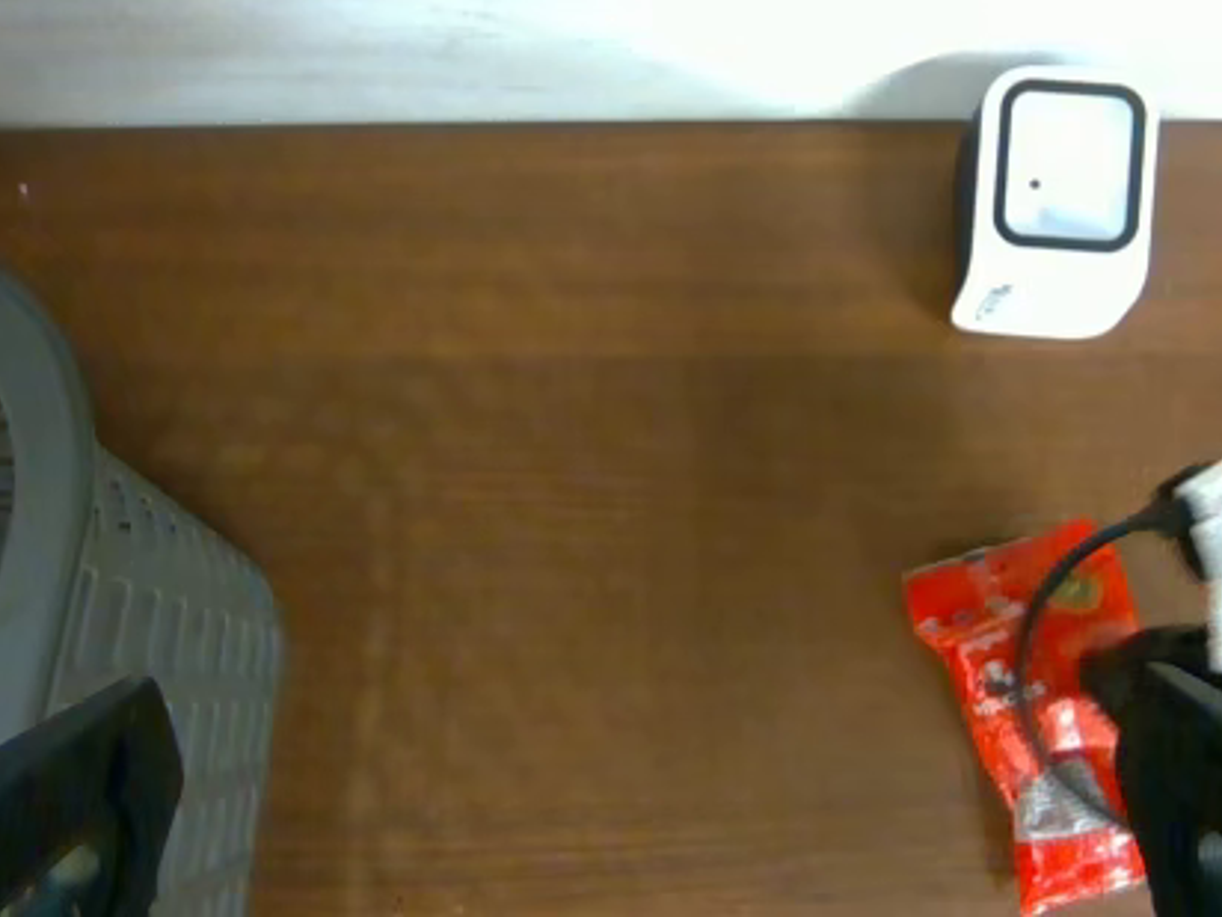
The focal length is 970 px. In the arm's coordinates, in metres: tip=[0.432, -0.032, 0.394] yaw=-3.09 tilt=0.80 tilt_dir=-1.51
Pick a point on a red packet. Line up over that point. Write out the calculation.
Red packet: pixel (965, 595)
Going straight down, the gripper lands at: (654, 733)
Error right in the image ≈ 0.153 m
Error up in the image ≈ 0.065 m
Image right, in the arm's axes = (cos(yaw), sin(yaw)) = (cos(-3.09), sin(-3.09)) = (-0.999, -0.052)
Image up, in the arm's axes = (-sin(yaw), cos(yaw)) = (0.052, -0.999)
Move = error right * image right + error up * image up = 0.153 * (-0.999, -0.052) + 0.065 * (0.052, -0.999) = (-0.149, -0.073) m
Target = tip + move = (0.432, -0.032) + (-0.149, -0.073) = (0.283, -0.105) m
Distance to move = sqrt((-0.149)^2 + (-0.073)^2) = 0.166 m
Already lined up (within 0.02 m)? 0.166 >= 0.02, so no
